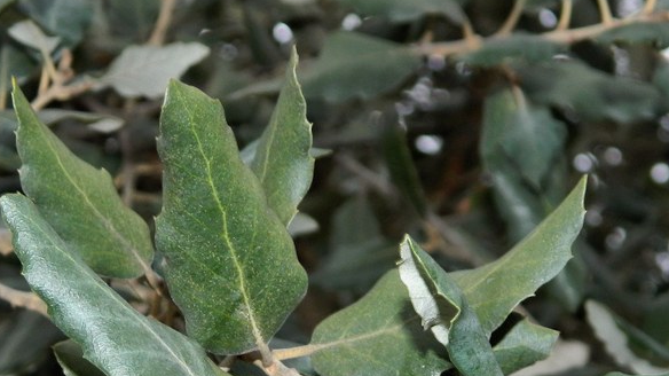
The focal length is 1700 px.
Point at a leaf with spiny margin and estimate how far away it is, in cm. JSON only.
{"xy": [221, 232], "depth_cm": 26.6}
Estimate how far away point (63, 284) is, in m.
0.250
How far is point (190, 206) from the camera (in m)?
0.264
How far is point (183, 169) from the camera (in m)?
0.261
